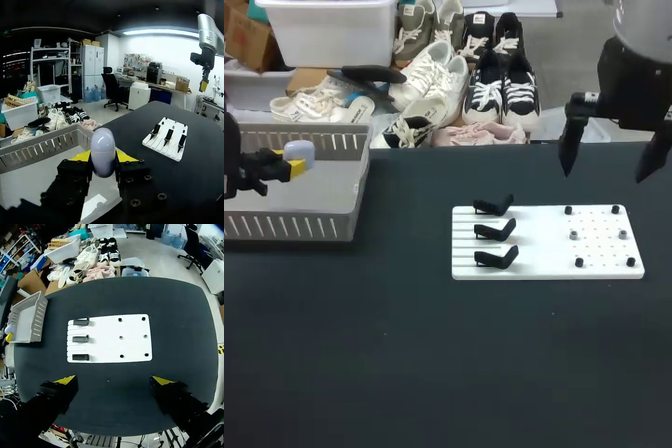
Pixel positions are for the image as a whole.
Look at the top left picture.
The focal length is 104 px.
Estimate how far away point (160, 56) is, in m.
2.646
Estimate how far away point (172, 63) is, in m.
2.423
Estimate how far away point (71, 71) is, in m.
3.069
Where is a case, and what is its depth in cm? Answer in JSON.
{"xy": [102, 147], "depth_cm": 9.3}
